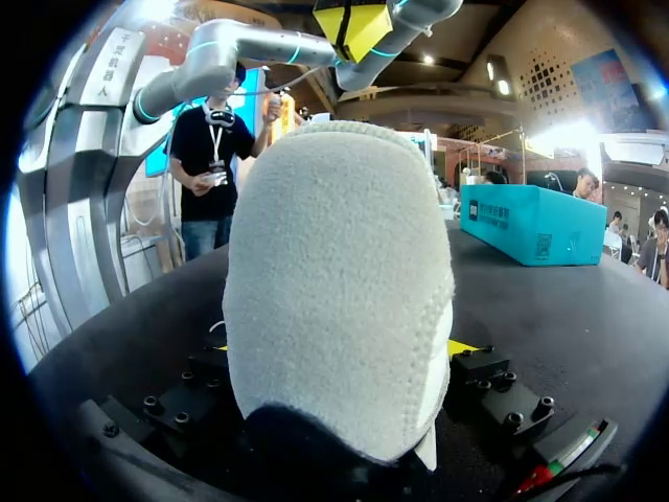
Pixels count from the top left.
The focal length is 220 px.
Q1. What's the distance to the spot at pixel (506, 243) from the camera position? Roughly is fine. Answer in a sentence.
A1. It's 0.36 metres away.

Q2. How much extra distance from the camera does the spot at pixel (194, 226) have compared with the spot at pixel (521, 366)? Roughly is fine. Tell me briefly.
A2. by 0.76 metres

Q3. Can you measure the spot at pixel (506, 243) to the spot at pixel (500, 273)? Roughly is fine. Tell me briefly.
A3. 0.13 metres

Q4. Give the depth of the spot at pixel (500, 273) relative to the camera. Roughly is fine. Tell me briefly.
A4. Close to 0.28 metres.

